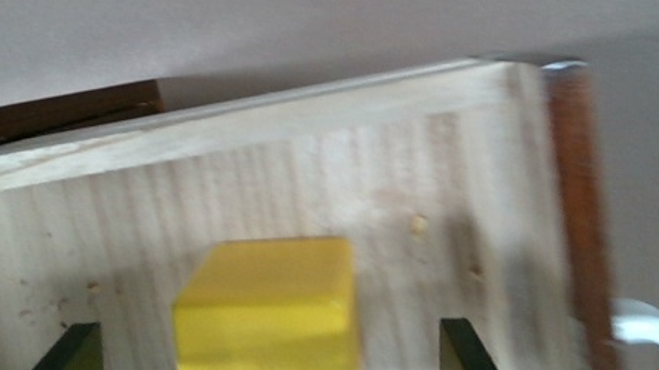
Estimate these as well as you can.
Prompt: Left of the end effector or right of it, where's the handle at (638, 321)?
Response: Right.

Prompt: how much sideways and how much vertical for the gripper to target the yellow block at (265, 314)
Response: Left 0.2 centimetres; up 0.7 centimetres.

